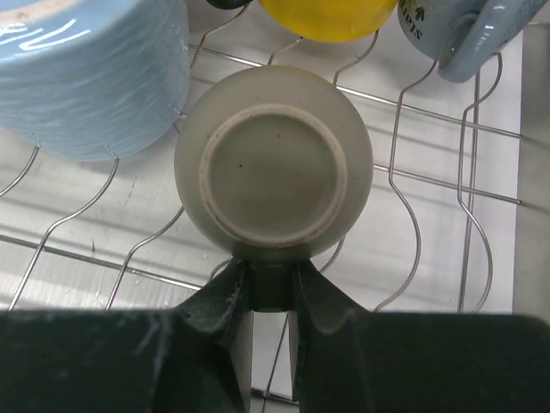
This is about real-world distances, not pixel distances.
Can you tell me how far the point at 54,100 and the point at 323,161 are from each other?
0.083m

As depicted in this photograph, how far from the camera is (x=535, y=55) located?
10.07 inches

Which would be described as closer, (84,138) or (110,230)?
(84,138)

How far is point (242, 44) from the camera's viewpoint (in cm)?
24.1

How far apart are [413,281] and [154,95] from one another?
0.176 m

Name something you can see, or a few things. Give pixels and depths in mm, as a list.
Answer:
- taupe cup (273,167): 96 mm

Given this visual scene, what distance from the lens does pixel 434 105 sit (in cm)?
24.7

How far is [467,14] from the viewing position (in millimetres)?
167

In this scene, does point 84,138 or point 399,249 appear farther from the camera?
point 399,249

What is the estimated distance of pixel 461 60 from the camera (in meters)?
0.160

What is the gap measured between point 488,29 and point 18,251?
257 mm

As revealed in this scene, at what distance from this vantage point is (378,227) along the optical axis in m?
0.218

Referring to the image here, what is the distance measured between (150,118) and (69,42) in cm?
5.7

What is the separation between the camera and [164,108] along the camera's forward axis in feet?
0.492

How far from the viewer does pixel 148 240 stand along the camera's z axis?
0.198 m

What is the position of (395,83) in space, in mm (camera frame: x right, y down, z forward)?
(86, -88, 248)

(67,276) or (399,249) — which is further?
(399,249)

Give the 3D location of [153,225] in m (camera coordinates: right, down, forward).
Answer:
(-0.070, 0.011, 0.201)
